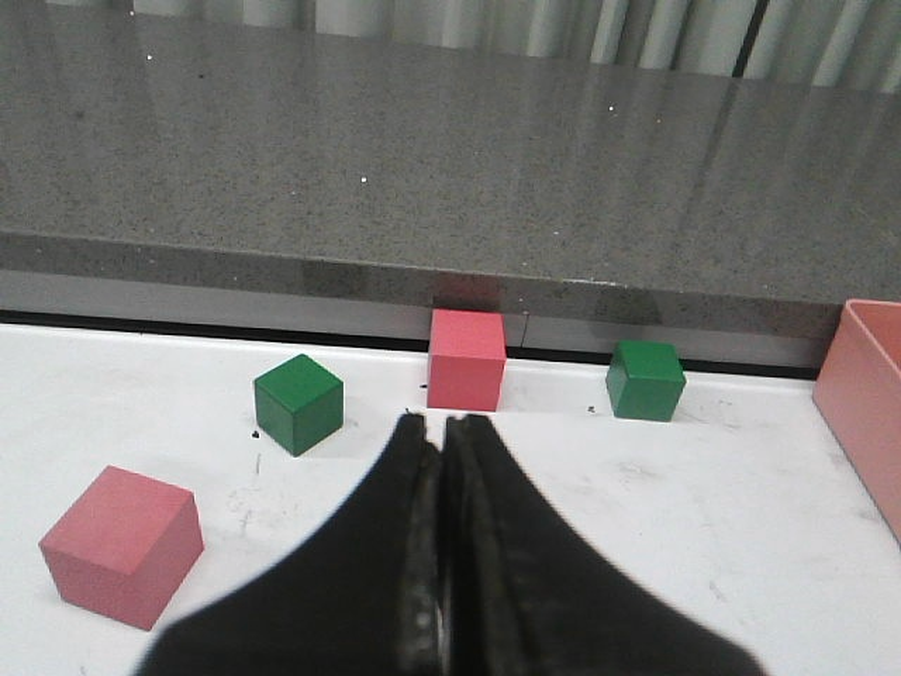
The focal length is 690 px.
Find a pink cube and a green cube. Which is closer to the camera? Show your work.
Pink cube: pixel (123, 548), depth ≈ 38.8 cm
Green cube: pixel (299, 397), depth ≈ 50.9 cm
Depths: 38.8 < 50.9
Closer: pink cube
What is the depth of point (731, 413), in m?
0.611
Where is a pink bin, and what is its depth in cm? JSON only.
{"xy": [859, 383], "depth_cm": 56.3}
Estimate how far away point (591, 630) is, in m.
0.061
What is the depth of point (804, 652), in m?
0.440
